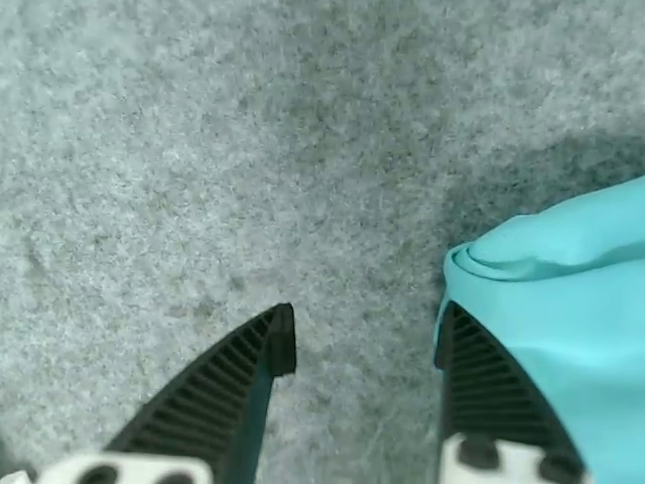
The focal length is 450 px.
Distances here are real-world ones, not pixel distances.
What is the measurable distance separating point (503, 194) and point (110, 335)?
0.171m

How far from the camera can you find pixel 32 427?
0.659 ft

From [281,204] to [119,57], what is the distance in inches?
3.13

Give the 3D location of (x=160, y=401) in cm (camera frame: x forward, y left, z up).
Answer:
(9.2, 3.2, -3.2)

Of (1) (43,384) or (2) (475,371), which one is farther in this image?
(1) (43,384)

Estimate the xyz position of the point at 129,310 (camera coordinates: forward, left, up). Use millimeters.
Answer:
(189, 79, -28)

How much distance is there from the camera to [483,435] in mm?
83

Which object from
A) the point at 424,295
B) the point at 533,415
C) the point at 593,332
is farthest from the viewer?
the point at 424,295

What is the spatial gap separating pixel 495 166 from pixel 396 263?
0.176ft

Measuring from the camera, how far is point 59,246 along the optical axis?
0.602ft

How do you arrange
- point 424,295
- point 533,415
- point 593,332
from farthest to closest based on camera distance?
point 424,295 > point 593,332 > point 533,415

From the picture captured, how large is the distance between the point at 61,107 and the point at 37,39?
0.025 metres

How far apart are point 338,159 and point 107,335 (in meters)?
0.121

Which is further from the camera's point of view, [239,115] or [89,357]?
[89,357]

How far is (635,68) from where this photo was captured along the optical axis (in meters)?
0.170

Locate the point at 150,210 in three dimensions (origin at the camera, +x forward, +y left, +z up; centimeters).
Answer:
(18.0, 6.7, 1.3)

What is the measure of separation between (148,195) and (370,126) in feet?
0.297

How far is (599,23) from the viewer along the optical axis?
0.166 m

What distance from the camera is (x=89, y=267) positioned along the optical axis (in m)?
0.185

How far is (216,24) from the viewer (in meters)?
0.165

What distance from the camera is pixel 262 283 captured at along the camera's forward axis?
0.187 m

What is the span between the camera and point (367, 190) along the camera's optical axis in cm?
17.9

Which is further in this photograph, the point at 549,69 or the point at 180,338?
the point at 180,338
